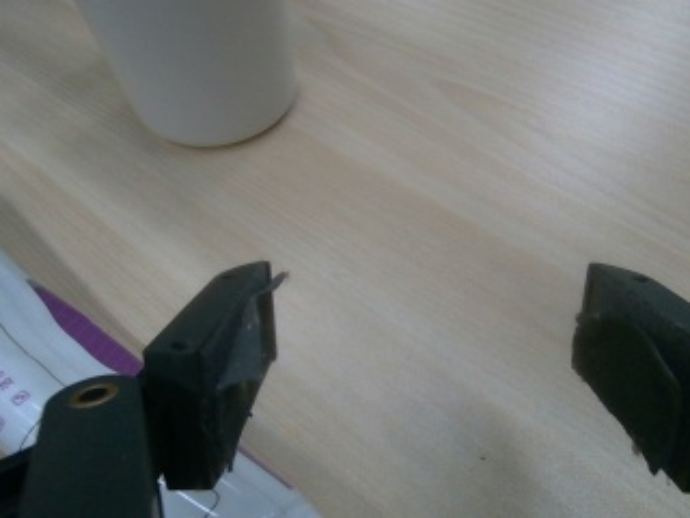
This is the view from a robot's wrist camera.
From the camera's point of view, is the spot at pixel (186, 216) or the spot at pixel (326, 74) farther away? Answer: The spot at pixel (326, 74).
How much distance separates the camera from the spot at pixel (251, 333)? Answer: Around 8.5 cm.
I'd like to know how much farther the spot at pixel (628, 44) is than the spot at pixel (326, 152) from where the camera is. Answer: Around 3.3 cm.
